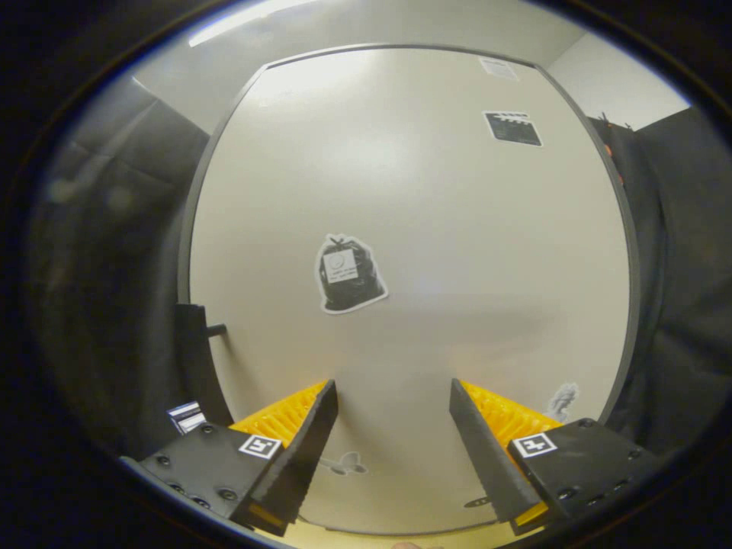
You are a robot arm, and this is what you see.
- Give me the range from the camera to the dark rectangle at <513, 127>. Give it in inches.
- Roughly 5.5 inches.
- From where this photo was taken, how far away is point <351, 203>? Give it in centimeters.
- Around 15.4 centimeters.
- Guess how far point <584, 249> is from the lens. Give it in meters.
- It's roughly 0.120 meters from the lens.
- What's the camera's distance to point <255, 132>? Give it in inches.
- Depth: 7.3 inches.
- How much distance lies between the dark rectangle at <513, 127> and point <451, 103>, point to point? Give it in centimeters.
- Straight line: 5.6 centimeters.
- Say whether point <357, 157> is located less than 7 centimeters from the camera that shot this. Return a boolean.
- false
